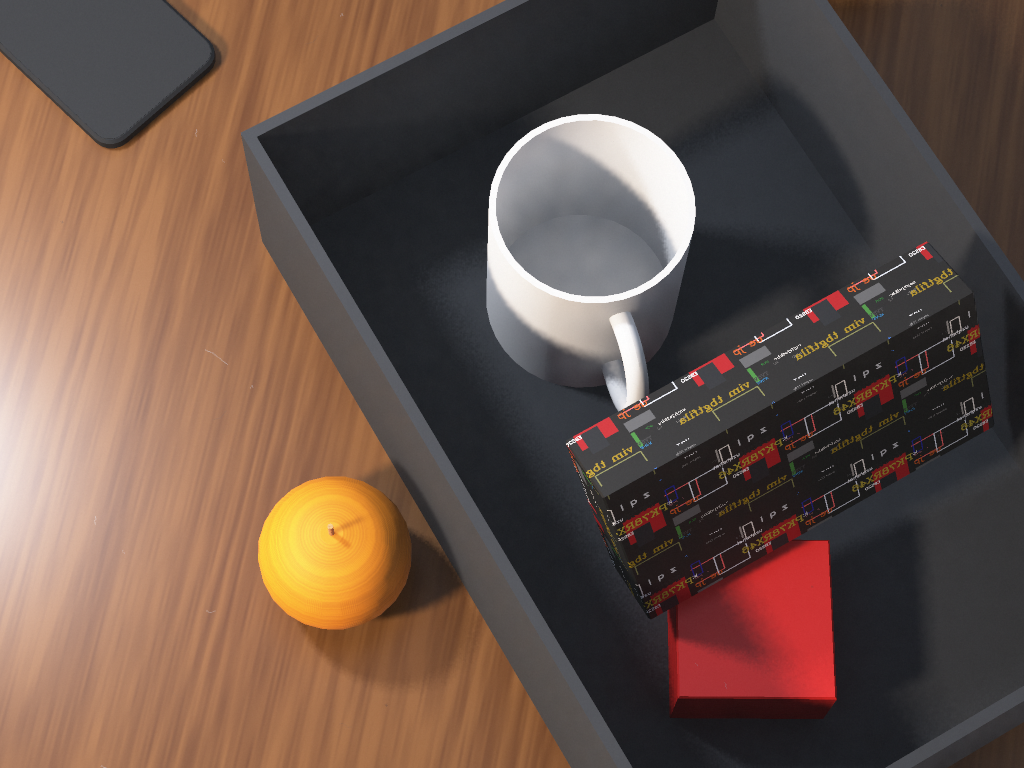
From the lens, the box at pixel x=787, y=429 is about 978 millimeters away.
Relative to the camera, the mug at pixel x=588, y=241 sits at a depth of 1137 millimeters.
The distance between the camera and the point at x=558, y=247 comes out to 1136 millimeters.
